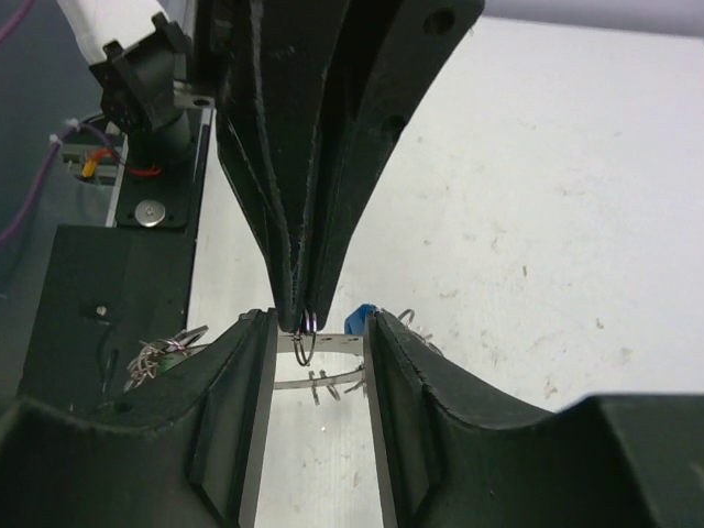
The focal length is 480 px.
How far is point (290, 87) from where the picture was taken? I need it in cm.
12.0

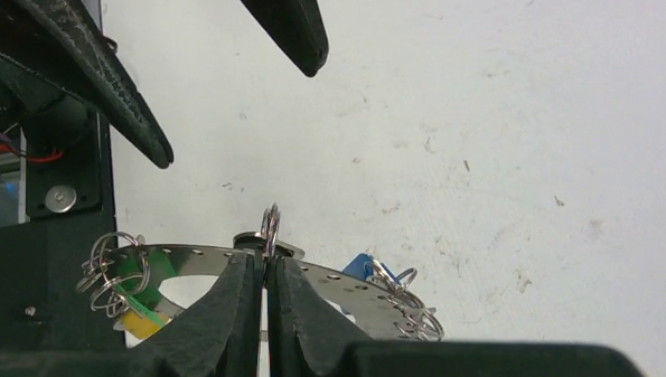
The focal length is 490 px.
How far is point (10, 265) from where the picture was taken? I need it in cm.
39.7

